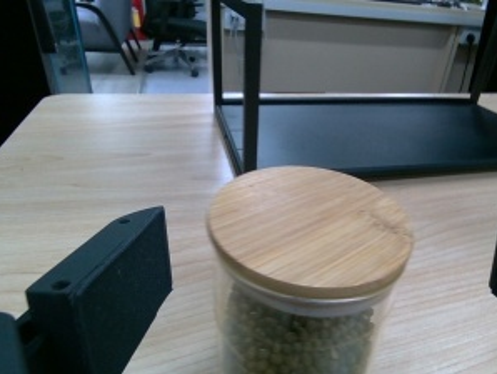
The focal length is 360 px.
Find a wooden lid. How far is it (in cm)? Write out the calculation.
Pixel: (311, 232)
Edge pixels: (209, 232), (411, 232)
Span in pixels = 411 - 209 = 202 px
True span ~ 6.4 cm
Depth = focal length * true span / span in pixels = 360 * 6.4 / 202 = 11.4 cm
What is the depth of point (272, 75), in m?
1.594
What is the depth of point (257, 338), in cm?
11.1
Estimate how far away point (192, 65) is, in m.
3.234
